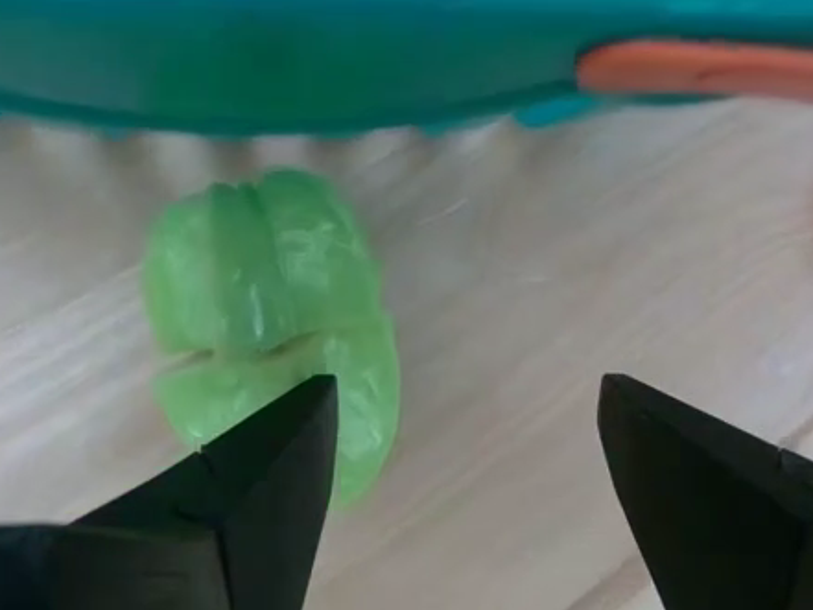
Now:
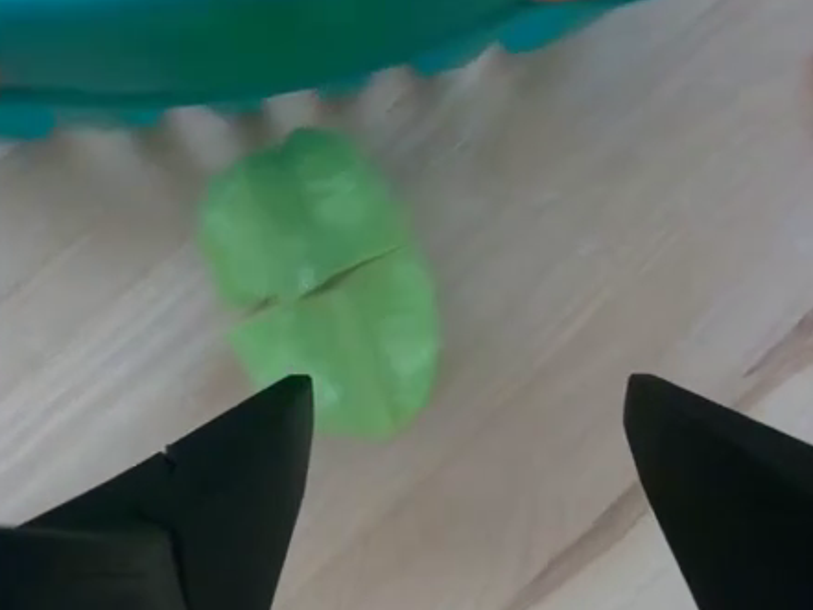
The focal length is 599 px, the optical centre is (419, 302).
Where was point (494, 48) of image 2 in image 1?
[506, 119]
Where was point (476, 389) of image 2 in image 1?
[423, 476]
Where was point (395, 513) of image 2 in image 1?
[312, 601]
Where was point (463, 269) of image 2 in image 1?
[430, 344]
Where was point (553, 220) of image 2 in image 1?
[534, 306]
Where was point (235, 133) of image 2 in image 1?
[207, 161]
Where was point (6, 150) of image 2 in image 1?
out of view
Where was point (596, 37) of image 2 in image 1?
[606, 124]
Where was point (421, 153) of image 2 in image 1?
[404, 213]
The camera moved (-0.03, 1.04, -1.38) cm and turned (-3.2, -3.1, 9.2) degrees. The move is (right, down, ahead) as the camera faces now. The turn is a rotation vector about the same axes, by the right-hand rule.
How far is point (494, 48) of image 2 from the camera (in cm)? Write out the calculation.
Match in image 1: (506, 119)
Lens distortion: small
With the camera's turn undone = (506, 119) rotated by (3.2, 3.1, -9.2) degrees = (507, 66)
Disparity in y = 66 - 48 = 18 px
Pixels from centre = 66 - 302 = -236 px
Depth = (focal length × move down - pixels from centre × move ahead) / disparity = (599 × 1.04 - (-236) × (-1.38)) / 18 = (622.96 - 325.68) / 18 = 297.28 / 18 = 16.5 cm
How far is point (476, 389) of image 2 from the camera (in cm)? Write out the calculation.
Match in image 1: (423, 476)
Lens distortion: small
With the camera's turn undone = (423, 476) rotated by (3.2, 3.1, -9.2) degrees = (480, 435)
Disparity in y = 435 - 389 = 46 px
Pixels from centre = 435 - 302 = 133 px
Depth = (focal length × move down - pixels from centre × move ahead) / disparity = (599 × 1.04 - 133 × (-1.38)) / 46 = (622.96 - (-183.54)) / 46 = 806.5 / 46 = 17.5 cm
